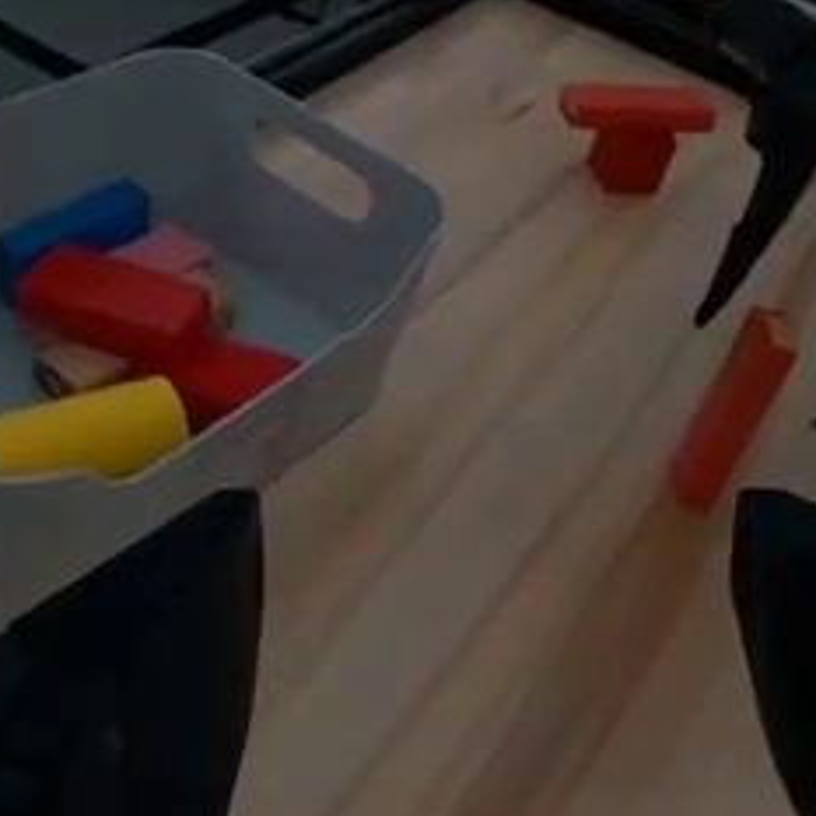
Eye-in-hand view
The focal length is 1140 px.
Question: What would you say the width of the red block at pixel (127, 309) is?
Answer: 1.2 in.

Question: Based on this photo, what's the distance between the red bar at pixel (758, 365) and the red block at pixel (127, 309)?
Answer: 8.4 in.

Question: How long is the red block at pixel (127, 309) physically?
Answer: 2.7 in.

